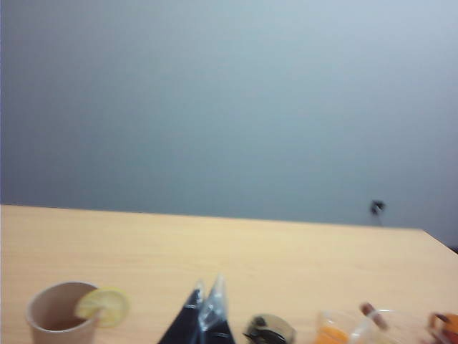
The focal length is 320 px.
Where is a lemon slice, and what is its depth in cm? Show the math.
Location: (109, 301)
Edges: (83, 296), (125, 315)
Span in pixels = sqrt((125 - 83)^2 + (315 - 296)^2) = 46 px
Real span ≈ 5.1 cm
Distance from the camera = focal length * real span / span in pixels = 320 * 5.1 / 46 = 35.5 cm
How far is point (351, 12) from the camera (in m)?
1.77
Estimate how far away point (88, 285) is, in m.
0.38
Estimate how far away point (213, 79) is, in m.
1.72
